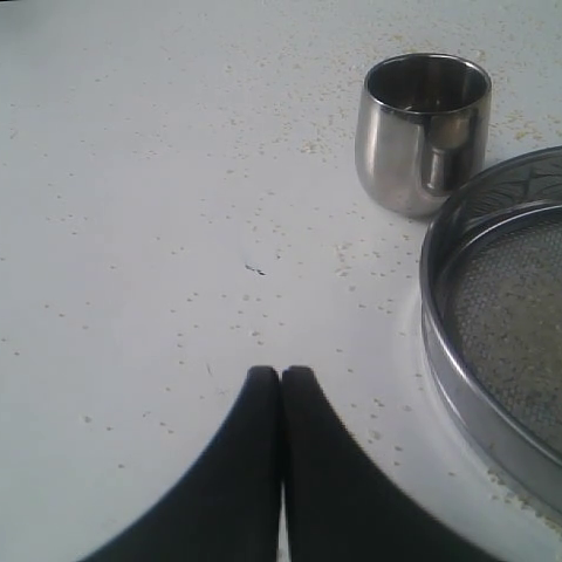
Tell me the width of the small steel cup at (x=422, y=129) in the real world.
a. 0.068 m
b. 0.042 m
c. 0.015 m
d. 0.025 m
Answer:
a. 0.068 m
